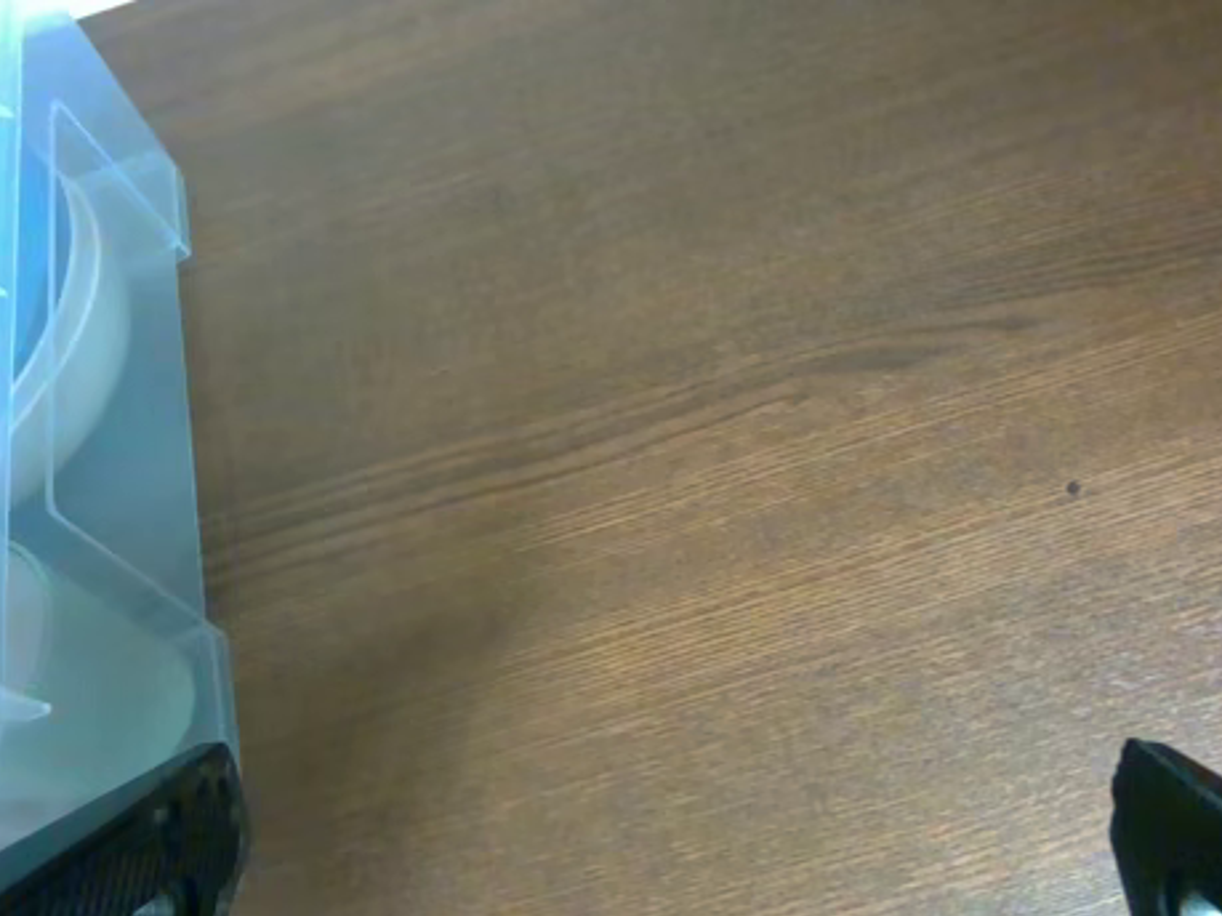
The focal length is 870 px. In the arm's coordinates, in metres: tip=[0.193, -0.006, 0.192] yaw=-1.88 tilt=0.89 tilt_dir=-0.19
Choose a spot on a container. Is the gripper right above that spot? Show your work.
Container: at (75, 696)
Spot straight below the gripper: (748, 861)
Error right in the image ~ -0.191 m
Error up in the image ~ 0.040 m
Image right, in the arm's axes = (cos(yaw), sin(yaw)) = (cos(-1.88), sin(-1.88)) = (-0.304, -0.953)
Image up, in the arm's axes = (-sin(yaw), cos(yaw)) = (0.953, -0.304)
Move = error right * image right + error up * image up = -0.191 * (-0.304, -0.953) + 0.040 * (0.953, -0.304) = (0.096, 0.170) m
New position = tip + move = (0.193, -0.006) + (0.096, 0.170) = (0.289, 0.164) m
Distance to move = sqrt(0.096**2 + 0.170**2) = 0.195 m
Lined up (within 0.02 m)? 0.195 >= 0.02, so no
